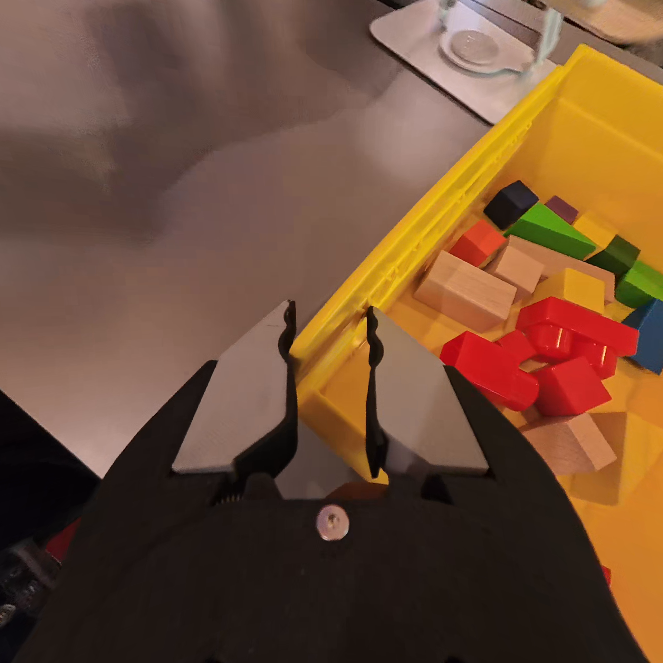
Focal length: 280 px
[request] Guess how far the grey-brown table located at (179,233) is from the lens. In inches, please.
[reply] 8.7 inches
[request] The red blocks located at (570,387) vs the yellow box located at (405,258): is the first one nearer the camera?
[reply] no
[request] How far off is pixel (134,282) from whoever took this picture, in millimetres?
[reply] 204 millimetres
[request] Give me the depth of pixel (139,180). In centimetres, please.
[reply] 23.5 centimetres
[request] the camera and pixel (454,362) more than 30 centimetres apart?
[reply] no
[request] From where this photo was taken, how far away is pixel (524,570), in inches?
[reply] 1.7 inches
